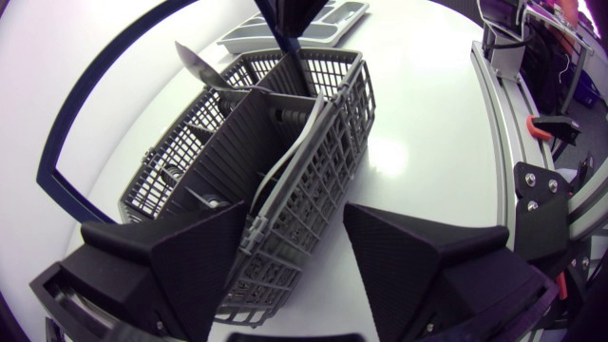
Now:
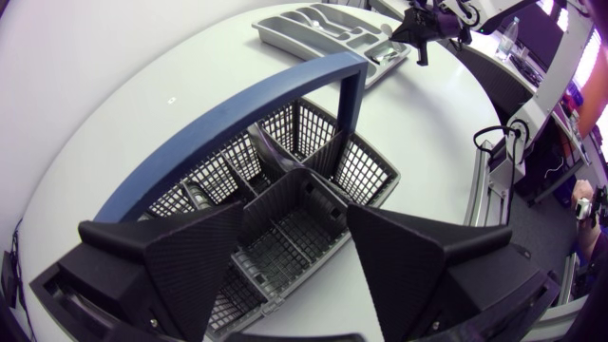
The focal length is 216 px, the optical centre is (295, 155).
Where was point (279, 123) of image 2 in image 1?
[239, 85]
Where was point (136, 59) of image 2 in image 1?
[128, 112]
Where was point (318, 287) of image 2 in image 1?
[337, 251]
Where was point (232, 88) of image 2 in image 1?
hidden
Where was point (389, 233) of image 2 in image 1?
on the gripper
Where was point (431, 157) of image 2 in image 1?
[424, 77]
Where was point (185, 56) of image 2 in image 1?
[170, 93]
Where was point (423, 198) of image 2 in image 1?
[431, 114]
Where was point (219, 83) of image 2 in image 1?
hidden
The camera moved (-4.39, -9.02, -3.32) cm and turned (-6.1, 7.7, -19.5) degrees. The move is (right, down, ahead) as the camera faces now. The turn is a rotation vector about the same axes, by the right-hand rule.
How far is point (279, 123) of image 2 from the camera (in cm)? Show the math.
Same point in image 1: (239, 85)
Lens distortion: small
With the camera's turn undone = (239, 85) rotated by (6.1, -7.7, 19.5) degrees = (237, 34)
Parallax in y = 34 - 123 = -89 px
Pixels from centre = 34 - 155 = -121 px
Depth = (focal length * move down - pixels from centre * move ahead) / parallax = (216 * (-9.02) - (-121) * (-3.32)) / (-89) = (-1948.32 - 401.72) / (-89) = -2350.04 / (-89) = 26.4 cm
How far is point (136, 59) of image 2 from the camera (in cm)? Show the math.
Same point in image 1: (128, 112)
Lens distortion: too large to triangulate
Depth by eye ≈ 48.8 cm
